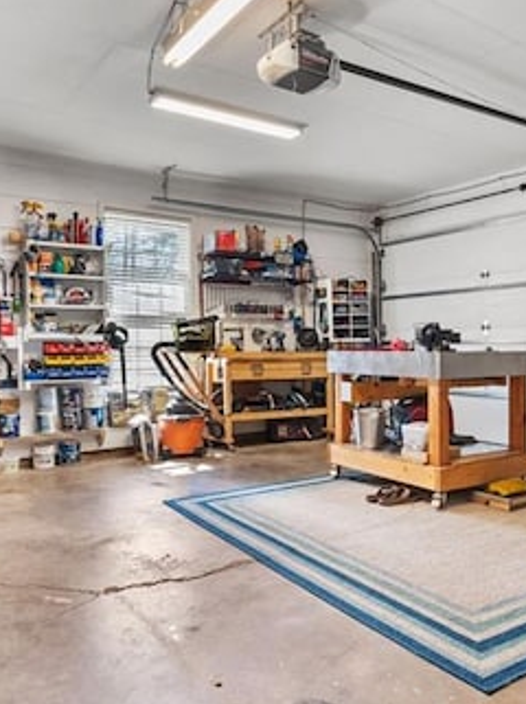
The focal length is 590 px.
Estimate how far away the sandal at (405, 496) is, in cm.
389.6
